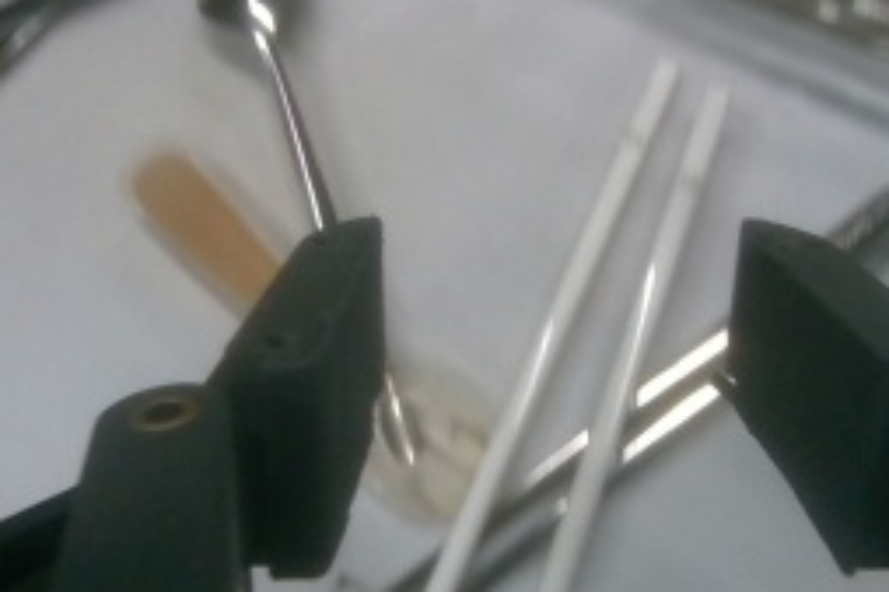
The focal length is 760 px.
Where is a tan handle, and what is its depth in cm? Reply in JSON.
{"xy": [197, 222], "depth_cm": 20.2}
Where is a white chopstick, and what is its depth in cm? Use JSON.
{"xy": [460, 544], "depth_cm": 16.7}
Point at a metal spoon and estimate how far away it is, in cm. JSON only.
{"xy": [250, 1], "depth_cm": 24.5}
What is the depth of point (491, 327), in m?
0.192
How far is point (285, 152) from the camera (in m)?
0.225
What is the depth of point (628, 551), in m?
0.164
